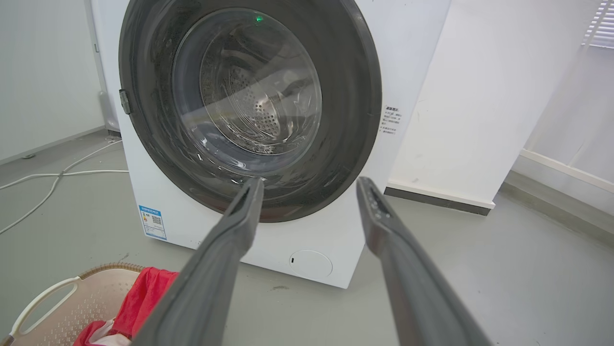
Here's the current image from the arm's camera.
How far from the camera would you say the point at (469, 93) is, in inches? 34.0
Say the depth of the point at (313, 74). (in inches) 15.6
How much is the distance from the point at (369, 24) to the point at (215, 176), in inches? 16.1
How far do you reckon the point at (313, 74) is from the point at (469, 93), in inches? 30.3
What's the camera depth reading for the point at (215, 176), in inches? 20.2
